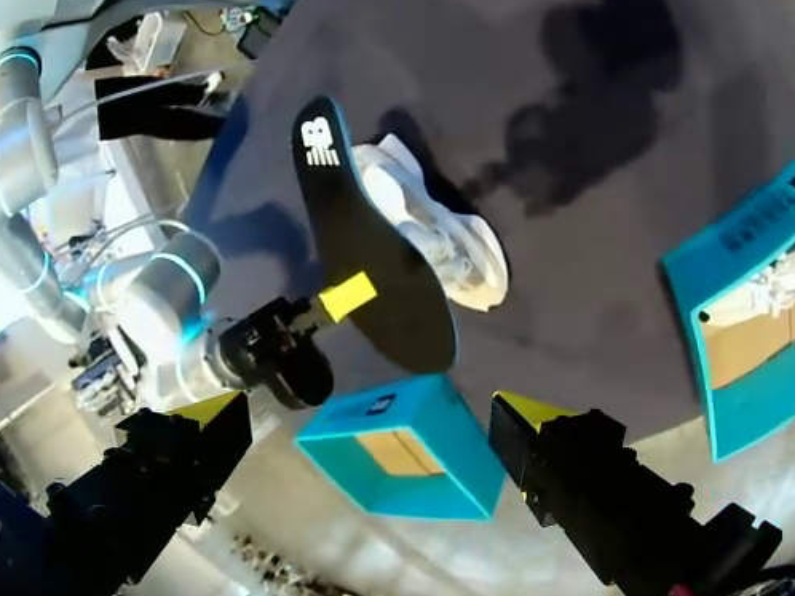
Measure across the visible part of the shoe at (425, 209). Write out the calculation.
Real span ≈ 25.6 cm
Endpoints: (374, 146), (501, 301)
Apparent span = √((501 - 374)² + (301 - 146)²) = 200 px
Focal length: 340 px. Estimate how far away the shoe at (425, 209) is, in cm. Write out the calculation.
Distance = focal length · real span / apparent span = 340 · 25.6 / 200 = 43.5 cm
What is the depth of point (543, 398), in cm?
49.5
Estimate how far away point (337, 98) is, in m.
0.471
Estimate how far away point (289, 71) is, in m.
0.489
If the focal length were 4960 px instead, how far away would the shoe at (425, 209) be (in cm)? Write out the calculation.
Distance = focal length · real span / apparent span = 4960 · 25.6 / 200 = 634.9 cm
